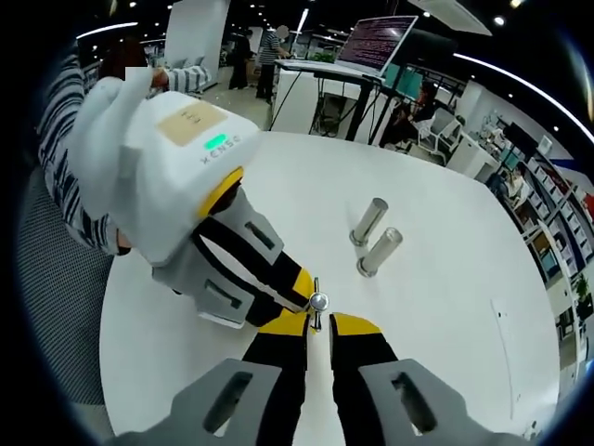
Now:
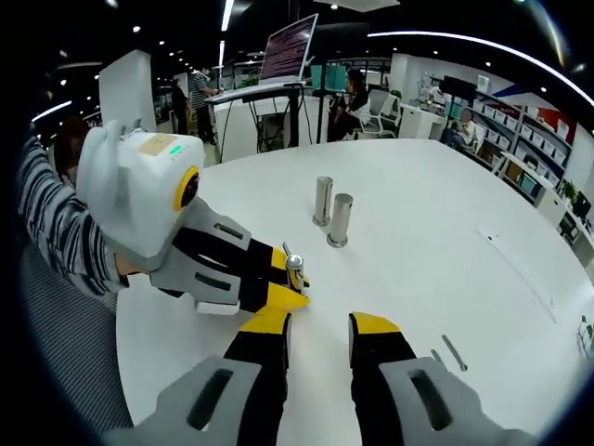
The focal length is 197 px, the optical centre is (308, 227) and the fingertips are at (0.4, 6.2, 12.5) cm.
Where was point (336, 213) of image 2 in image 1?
[379, 246]
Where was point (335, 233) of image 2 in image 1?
[368, 262]
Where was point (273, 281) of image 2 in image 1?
[289, 307]
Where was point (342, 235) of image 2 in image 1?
[373, 266]
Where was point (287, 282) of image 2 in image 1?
[304, 310]
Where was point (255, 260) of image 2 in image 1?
[278, 277]
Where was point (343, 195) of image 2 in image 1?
[395, 231]
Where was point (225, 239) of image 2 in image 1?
[253, 245]
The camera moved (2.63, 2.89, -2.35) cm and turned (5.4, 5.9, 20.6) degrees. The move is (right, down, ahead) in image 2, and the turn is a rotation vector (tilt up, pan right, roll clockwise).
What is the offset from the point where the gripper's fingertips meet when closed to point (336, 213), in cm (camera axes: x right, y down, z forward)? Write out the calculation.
Match in image 1: (379, 246)
Lens distortion: small
Corrected for the turn = (379, 246) rotated by (-5.4, -5.9, -20.6) degrees = (363, 241)
Parallax in y = 241 - 213 = 28 px
Pixels from centre = 241 - 227 = 14 px
Depth = (focal length * move down - pixels from centre * move ahead) / parallax = (197 * 2.89 - 14 * (-2.35)) / 28 = (569.33 - (-32.9)) / 28 = 602.23 / 28 = 21.5 cm
Right of the camera = (x - centre x) * depth / focal length = (336 - 308) * 21.5 / 197 = 3.1 cm
Down from the camera = (y - centre y) * depth / focal length = (213 - 227) * 21.5 / 197 = -1.5 cm
Offset = (right, down, depth) - fingertips = (3.1, -1.5, 21.5) - (0.4, 6.2, 12.5) = (2.7, -7.7, 9.0) cm
Would closing now pinch that exact spot? no
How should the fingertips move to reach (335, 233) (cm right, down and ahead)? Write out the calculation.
Match in image 1: (368, 262)
Lens distortion: small
Corrected for the turn = (368, 262) rotated by (-5.4, -5.9, -20.6) degrees = (359, 260)
Parallax in y = 260 - 233 = 27 px
Pixels from centre = 260 - 227 = 33 px
Depth = (focal length * move down - pixels from centre * move ahead) / parallax = (197 * 2.89 - 33 * (-2.35)) / 27 = (569.33 - (-77.55)) / 27 = 646.88 / 27 = 24.0 cm
Right of the camera = (x - centre x) * depth / focal length = (335 - 308) * 24.0 / 197 = 3.3 cm
Down from the camera = (y - centre y) * depth / focal length = (233 - 227) * 24.0 / 197 = 0.7 cm
Offset = (right, down, depth) - fingertips = (3.3, 0.7, 24.0) - (0.4, 6.2, 12.5) = (2.9, -5.5, 11.5) cm
Would closing now pinch that exact spot? no
